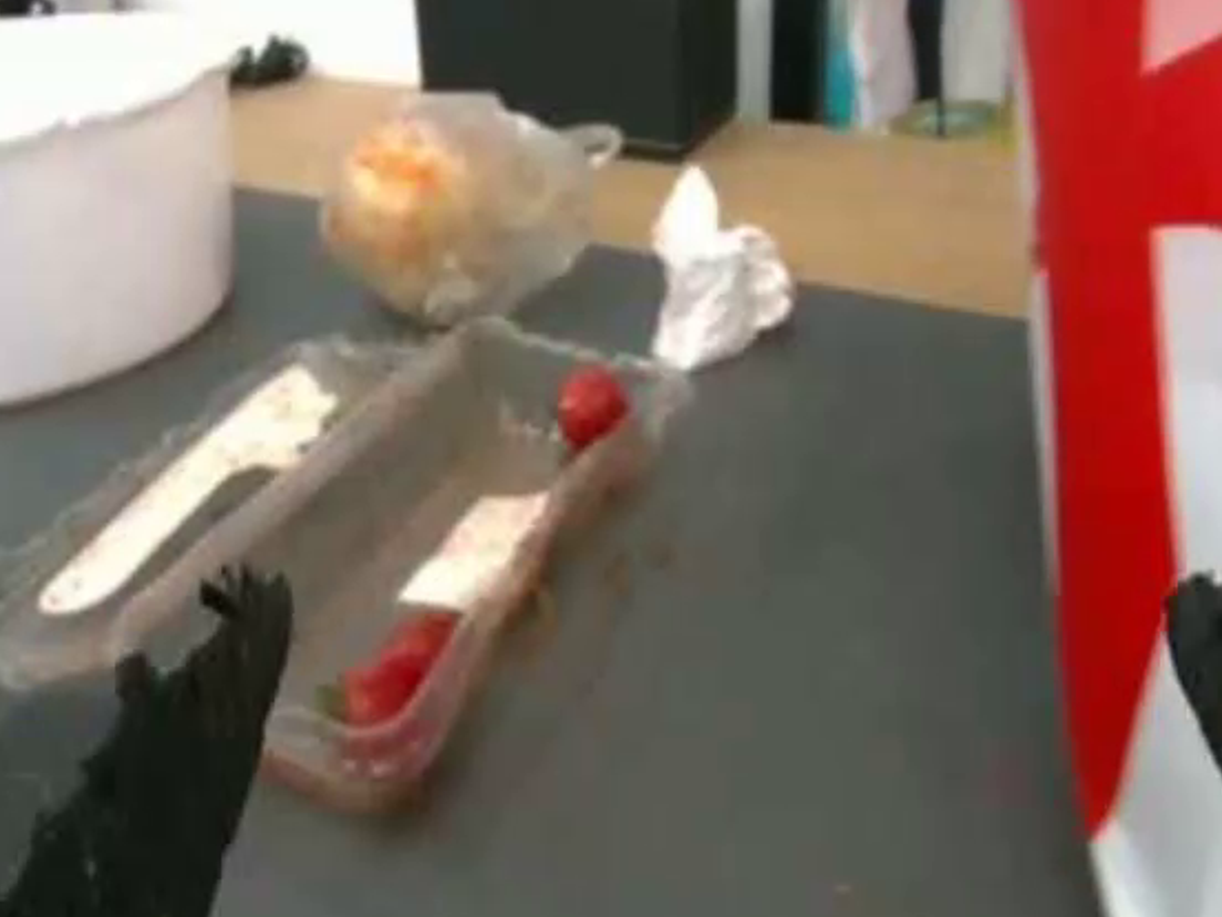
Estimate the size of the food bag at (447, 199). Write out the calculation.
True size ≈ 11.7 cm
Edges: (341, 161), (582, 248)
Size in the image = √((582 - 341)² + (248 - 161)²) = 256 px
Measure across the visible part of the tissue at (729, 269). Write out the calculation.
True size ≈ 5.7 cm
Edges: (665, 269), (786, 269)
Size in the image = 786 - 665 = 121 px
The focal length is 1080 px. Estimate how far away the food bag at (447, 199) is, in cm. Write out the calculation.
Distance = focal length × true size / size in the image = 1080 × 11.7 / 256 = 49.4 cm
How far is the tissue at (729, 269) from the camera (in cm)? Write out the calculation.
Distance = focal length × true size / size in the image = 1080 × 5.7 / 121 = 50.9 cm
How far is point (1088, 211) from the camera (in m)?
0.211
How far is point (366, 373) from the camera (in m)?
0.458
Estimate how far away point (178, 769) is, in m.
0.094
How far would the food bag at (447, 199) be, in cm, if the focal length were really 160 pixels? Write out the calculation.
Distance = focal length × true size / size in the image = 160 × 11.7 / 256 = 7.3 cm
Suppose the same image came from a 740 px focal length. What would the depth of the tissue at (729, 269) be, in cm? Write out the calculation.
Distance = focal length × true size / size in the image = 740 × 5.7 / 121 = 34.9 cm
